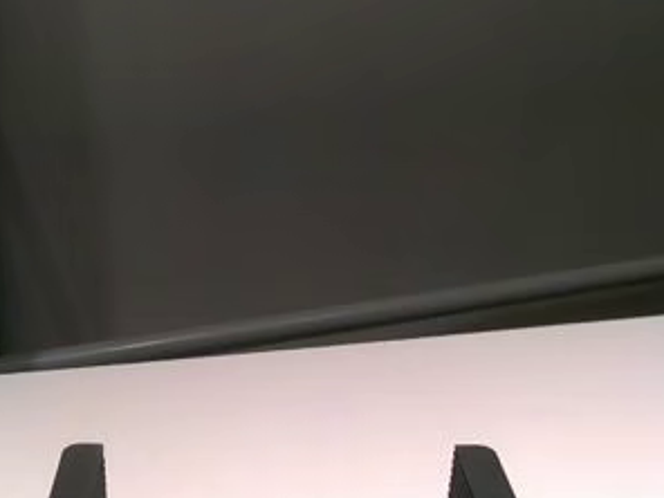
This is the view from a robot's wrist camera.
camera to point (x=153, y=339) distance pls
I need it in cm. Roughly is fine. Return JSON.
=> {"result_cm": 71}
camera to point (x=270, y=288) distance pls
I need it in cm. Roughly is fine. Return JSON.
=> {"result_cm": 95}
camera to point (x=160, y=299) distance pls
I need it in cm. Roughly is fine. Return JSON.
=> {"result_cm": 91}
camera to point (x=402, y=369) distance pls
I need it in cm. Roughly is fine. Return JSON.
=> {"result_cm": 44}
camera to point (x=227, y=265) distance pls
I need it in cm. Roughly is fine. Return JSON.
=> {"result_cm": 93}
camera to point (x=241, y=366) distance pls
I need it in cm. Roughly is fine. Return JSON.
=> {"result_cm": 44}
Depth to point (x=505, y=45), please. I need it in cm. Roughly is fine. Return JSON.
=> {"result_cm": 96}
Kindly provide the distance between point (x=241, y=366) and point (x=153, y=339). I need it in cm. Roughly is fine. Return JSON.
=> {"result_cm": 28}
